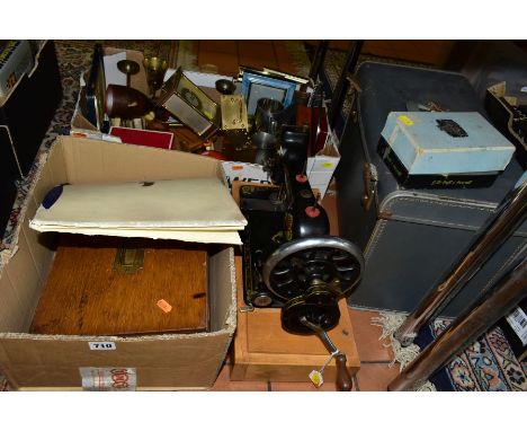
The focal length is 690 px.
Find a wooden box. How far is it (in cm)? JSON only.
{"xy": [125, 288], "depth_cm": 118.7}
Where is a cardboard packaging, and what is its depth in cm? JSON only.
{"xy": [443, 149], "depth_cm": 114.2}
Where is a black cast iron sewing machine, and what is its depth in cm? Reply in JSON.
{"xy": [296, 248], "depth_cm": 105.4}
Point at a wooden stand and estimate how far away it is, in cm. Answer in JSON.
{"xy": [284, 346], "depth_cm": 118.5}
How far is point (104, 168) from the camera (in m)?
1.29
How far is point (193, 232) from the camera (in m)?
1.09
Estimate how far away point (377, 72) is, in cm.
147.1
